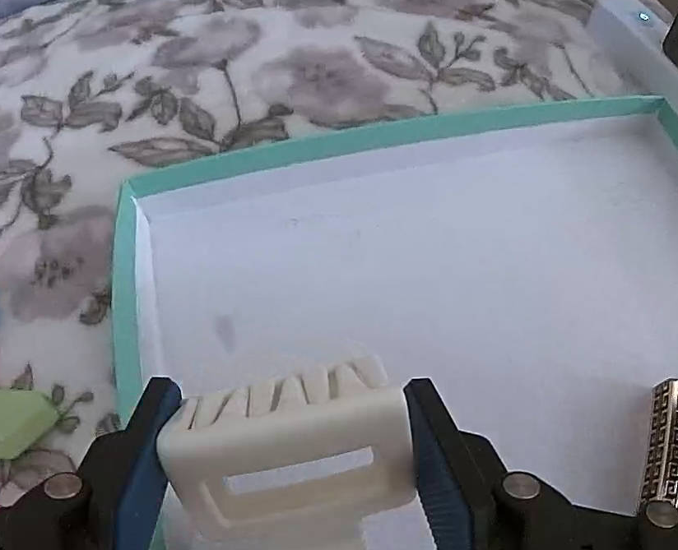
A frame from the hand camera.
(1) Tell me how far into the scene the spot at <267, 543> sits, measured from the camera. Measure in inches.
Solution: 4.0 inches
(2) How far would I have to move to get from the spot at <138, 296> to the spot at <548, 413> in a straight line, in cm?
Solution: 16.8 centimeters
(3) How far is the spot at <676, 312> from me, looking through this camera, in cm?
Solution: 20.4 centimeters
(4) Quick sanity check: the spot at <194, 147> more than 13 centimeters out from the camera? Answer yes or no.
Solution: Yes
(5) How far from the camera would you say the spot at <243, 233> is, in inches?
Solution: 8.5 inches
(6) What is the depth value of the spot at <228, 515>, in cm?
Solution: 10.0 centimeters
